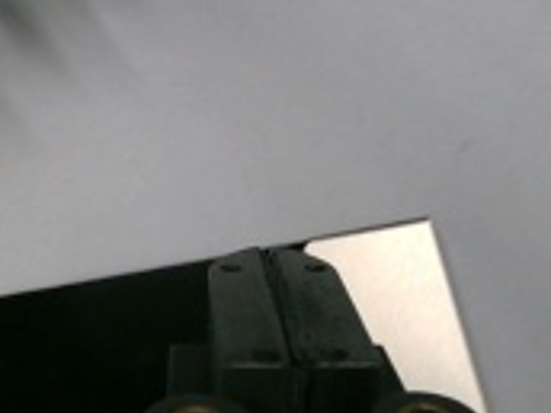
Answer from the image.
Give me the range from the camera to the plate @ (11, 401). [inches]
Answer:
5.8 in
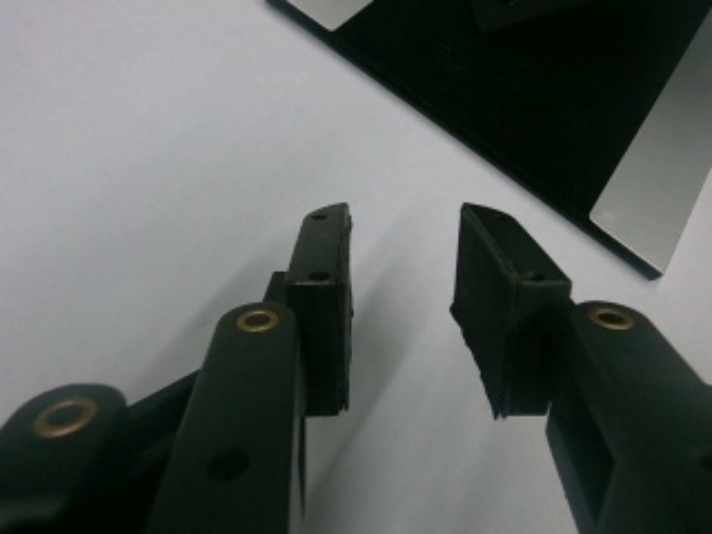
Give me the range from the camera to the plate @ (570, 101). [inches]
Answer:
6.9 in
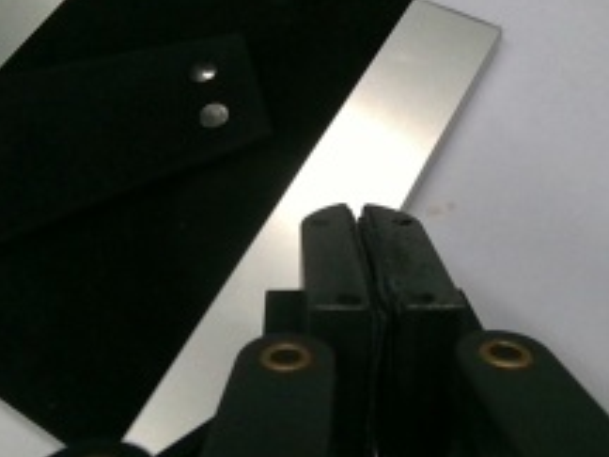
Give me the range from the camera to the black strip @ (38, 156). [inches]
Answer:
6.8 in
